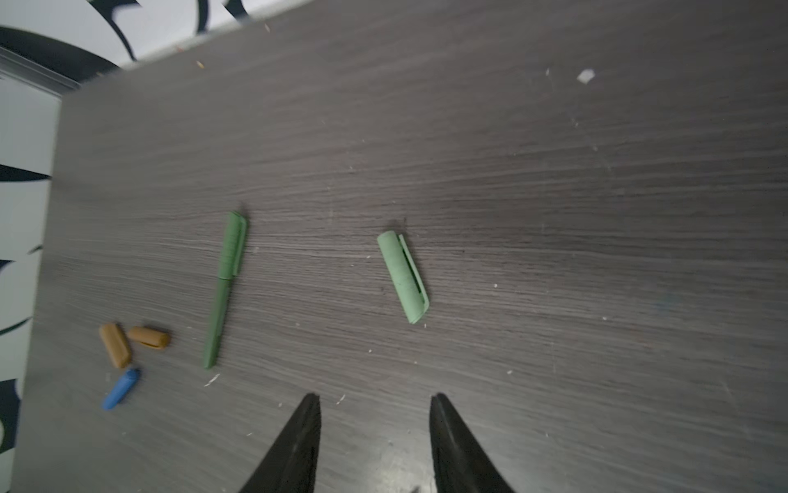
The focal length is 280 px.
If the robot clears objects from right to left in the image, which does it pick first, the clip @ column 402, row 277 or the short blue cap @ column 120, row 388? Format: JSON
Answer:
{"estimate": "the clip"}
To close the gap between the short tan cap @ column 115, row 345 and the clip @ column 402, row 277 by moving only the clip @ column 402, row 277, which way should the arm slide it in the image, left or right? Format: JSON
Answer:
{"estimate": "left"}
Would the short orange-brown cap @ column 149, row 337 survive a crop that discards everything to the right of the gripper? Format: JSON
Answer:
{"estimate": "yes"}
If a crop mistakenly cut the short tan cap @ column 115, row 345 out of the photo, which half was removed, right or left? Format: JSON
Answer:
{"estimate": "left"}
